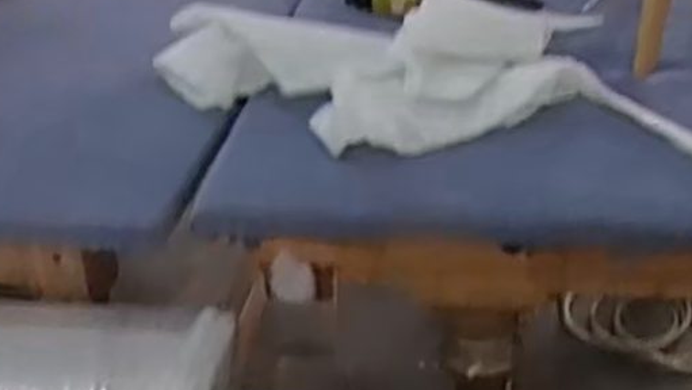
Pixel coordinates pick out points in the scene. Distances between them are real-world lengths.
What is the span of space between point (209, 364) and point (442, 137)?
0.406 meters

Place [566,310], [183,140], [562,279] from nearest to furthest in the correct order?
[562,279] → [183,140] → [566,310]

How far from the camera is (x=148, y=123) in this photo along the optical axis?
148.6cm

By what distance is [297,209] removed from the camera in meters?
1.283

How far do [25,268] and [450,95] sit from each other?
59.5 centimetres

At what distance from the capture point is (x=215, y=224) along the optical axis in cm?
127.8

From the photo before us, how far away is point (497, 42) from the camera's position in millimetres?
1521

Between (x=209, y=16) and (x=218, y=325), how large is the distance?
497 mm

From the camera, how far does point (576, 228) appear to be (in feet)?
4.032

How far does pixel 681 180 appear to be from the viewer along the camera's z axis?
1279 mm

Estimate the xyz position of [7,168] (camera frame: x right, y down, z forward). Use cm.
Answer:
(-45.3, -3.5, 145.4)

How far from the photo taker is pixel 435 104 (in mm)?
1421

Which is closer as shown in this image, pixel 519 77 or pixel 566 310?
pixel 519 77

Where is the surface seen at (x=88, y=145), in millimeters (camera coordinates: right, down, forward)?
(-350, -67, 1472)

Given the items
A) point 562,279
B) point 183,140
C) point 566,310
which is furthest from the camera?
point 566,310

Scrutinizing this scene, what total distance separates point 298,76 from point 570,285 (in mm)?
452

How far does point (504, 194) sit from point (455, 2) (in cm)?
43.9

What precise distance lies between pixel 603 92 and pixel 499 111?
146mm

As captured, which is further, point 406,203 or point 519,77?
point 519,77

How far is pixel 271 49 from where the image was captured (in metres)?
1.460

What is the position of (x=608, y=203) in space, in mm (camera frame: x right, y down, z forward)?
(313, 10, 1254)

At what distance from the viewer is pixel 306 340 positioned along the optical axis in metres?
1.364

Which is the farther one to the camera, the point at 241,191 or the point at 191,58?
the point at 191,58
